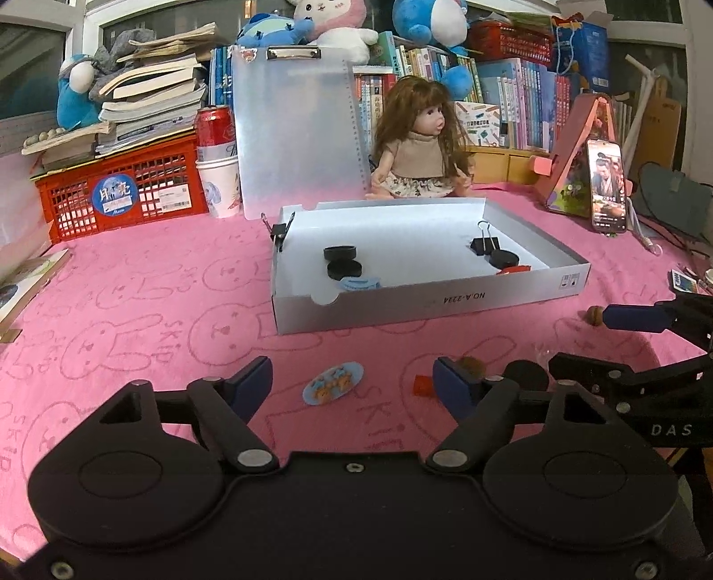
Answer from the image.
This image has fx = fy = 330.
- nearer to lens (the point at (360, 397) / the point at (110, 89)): the point at (360, 397)
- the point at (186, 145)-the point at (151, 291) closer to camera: the point at (151, 291)
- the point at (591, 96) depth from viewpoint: 43 cm
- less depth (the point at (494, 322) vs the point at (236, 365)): the point at (236, 365)
